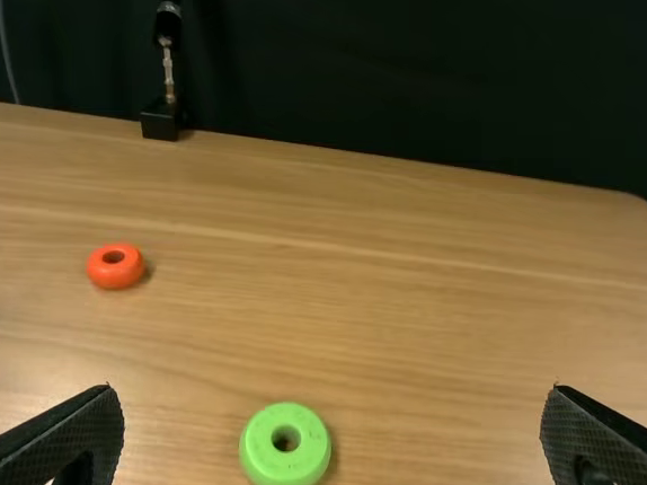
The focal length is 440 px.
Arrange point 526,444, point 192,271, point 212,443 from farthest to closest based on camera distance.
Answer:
point 192,271 > point 526,444 > point 212,443

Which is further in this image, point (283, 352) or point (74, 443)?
point (283, 352)

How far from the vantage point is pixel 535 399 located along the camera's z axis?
32.0 centimetres

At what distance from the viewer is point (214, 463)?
25.5 cm

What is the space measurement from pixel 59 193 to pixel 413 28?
469 mm

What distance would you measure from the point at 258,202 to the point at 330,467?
301 millimetres

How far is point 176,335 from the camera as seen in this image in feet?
1.073

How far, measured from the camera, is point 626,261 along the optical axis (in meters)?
0.490

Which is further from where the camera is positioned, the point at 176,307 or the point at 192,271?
the point at 192,271

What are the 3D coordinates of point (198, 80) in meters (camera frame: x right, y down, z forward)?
(-0.179, -0.233, 0.633)

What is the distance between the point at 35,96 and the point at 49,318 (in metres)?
0.473

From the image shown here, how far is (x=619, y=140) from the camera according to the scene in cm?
61.7

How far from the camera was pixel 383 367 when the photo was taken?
0.327m

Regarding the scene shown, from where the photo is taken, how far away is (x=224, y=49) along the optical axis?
1.987 ft

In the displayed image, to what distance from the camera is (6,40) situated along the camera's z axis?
23.78 inches

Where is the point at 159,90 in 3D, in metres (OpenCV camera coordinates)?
(-0.232, -0.215, 0.624)

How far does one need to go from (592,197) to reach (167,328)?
0.588 m
